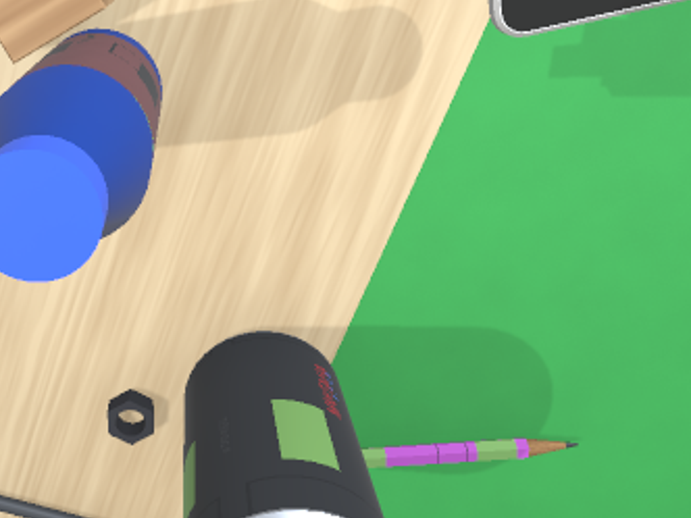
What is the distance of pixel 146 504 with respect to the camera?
0.37 meters

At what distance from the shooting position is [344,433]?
0.973ft

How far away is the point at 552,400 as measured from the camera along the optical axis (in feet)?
1.26

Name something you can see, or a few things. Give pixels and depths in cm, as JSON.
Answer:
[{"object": "can", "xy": [294, 498], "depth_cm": 24.6}, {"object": "pen", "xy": [57, 516], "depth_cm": 36.0}, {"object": "bottle", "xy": [48, 171], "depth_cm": 16.4}]

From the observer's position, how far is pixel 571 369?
1.249 feet

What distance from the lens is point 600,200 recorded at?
0.35 metres

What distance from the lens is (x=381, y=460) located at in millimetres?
373

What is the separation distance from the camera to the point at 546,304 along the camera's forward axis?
0.37 metres
